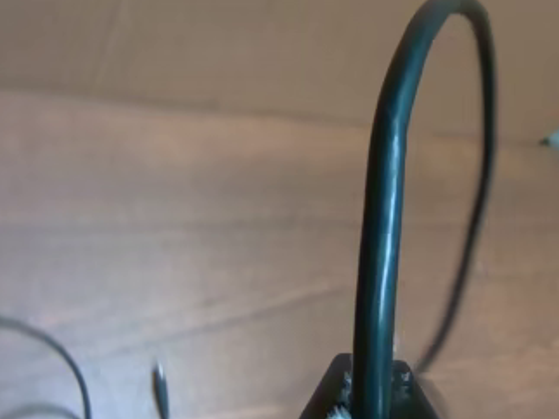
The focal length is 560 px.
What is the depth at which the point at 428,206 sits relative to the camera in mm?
850

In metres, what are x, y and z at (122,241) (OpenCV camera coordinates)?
(-0.163, 0.033, 0.635)

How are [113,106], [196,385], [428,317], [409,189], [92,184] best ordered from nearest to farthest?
[196,385] → [92,184] → [113,106] → [428,317] → [409,189]

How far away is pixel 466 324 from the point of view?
0.778 metres

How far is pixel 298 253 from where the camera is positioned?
716 mm

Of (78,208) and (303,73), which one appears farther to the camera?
(303,73)

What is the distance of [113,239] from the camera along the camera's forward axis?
63.1cm

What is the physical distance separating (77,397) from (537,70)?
0.740 metres

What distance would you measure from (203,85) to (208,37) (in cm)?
8.6

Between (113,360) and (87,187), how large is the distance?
0.187 metres

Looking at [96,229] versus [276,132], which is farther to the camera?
[276,132]

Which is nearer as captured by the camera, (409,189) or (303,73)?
(303,73)

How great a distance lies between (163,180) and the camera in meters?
0.686

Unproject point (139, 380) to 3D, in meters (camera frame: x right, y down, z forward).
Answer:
(-0.131, 0.164, 0.579)

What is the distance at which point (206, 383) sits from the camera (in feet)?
1.976

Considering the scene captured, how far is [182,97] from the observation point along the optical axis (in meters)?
0.730

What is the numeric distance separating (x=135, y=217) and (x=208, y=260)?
92 millimetres

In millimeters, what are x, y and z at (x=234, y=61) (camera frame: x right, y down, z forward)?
(-51, -177, 684)

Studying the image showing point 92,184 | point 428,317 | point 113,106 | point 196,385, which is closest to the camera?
point 196,385

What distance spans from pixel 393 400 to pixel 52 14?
0.597m

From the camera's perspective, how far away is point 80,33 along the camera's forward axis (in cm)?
61.0

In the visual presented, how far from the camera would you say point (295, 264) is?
0.709 m

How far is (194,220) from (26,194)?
169 mm
